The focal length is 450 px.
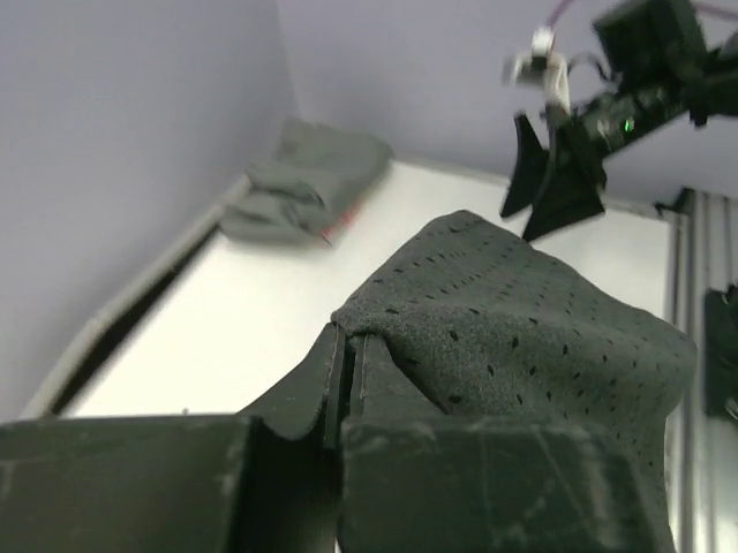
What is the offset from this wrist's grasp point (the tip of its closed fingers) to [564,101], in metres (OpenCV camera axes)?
(0.185, -0.185, 0.267)

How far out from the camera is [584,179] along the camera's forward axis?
1.386 ft

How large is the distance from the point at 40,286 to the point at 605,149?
682 millimetres

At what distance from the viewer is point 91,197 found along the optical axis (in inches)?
23.50

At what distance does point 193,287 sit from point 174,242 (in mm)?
111

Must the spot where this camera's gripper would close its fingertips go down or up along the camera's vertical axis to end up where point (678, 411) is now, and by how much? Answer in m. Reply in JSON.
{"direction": "down", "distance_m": 0.143}

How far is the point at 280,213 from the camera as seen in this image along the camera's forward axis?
721 mm

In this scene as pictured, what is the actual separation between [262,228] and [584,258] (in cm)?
51.3

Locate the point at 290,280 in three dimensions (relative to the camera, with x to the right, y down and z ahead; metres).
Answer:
(-0.129, -0.004, 0.708)

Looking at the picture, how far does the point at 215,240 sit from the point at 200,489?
2.587 ft

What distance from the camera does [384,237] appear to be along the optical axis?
754 millimetres

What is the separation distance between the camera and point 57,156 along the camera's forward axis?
21.01 inches

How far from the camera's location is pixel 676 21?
1.233 ft

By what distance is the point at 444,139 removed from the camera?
86.2 centimetres

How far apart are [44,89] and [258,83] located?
389mm

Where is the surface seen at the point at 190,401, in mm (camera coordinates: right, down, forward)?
(-239, 156, 592)

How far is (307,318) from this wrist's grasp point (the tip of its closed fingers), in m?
0.523

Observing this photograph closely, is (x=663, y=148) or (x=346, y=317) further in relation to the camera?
(x=663, y=148)

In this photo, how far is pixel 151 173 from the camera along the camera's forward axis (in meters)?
0.674

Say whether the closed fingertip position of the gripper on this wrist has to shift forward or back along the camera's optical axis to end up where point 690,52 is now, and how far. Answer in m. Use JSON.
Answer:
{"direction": "forward", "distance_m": 0.230}

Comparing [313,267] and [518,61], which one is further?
[313,267]

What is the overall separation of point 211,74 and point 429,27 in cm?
35.4

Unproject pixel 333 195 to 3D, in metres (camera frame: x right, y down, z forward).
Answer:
(-0.060, -0.137, 0.705)

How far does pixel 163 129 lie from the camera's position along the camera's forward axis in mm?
662

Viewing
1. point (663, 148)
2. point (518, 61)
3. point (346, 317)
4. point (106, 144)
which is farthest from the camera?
point (663, 148)

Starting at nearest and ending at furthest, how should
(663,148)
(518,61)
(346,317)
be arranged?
(346,317) < (518,61) < (663,148)

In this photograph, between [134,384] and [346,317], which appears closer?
[346,317]
